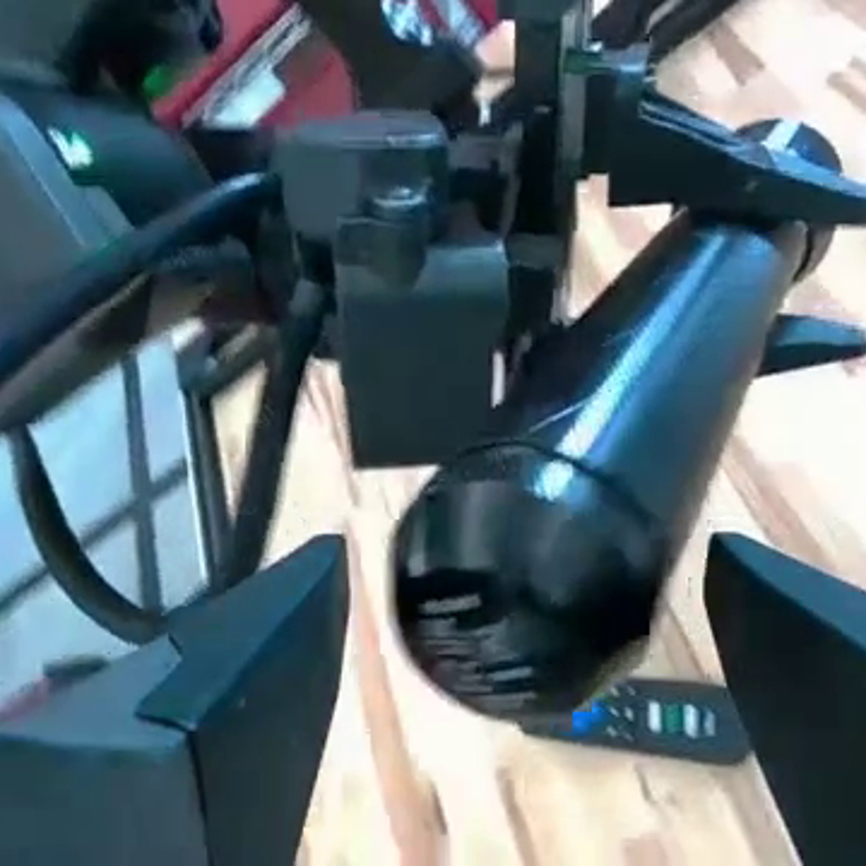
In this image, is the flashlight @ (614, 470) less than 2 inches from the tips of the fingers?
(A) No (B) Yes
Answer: (B) Yes
